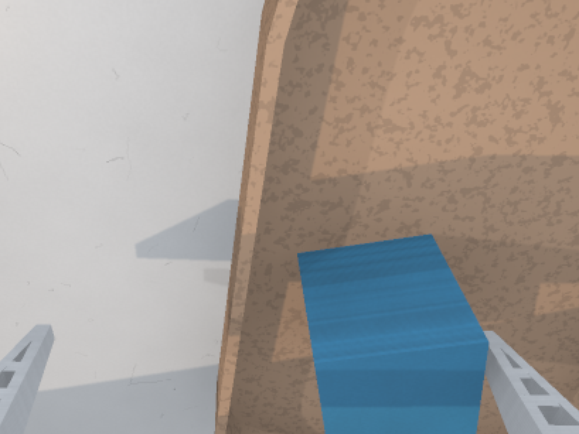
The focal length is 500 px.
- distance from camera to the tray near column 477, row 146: 12.6 centimeters
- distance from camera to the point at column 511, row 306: 16.1 centimeters
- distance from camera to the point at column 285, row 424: 19.1 centimeters
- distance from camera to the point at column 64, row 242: 13.6 centimeters
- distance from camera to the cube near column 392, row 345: 11.3 centimeters
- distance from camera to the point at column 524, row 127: 12.4 centimeters
